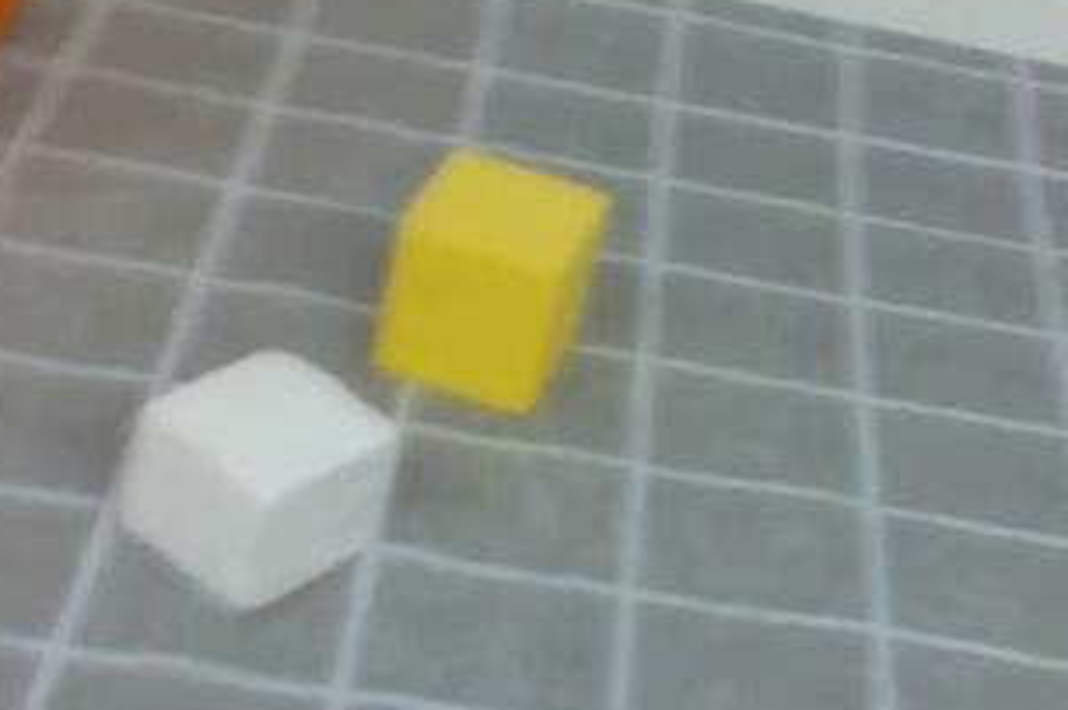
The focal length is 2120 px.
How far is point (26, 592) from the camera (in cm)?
37.1
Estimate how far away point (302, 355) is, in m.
0.44
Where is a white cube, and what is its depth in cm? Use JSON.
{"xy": [260, 466], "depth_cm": 36.4}
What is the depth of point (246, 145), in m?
0.50
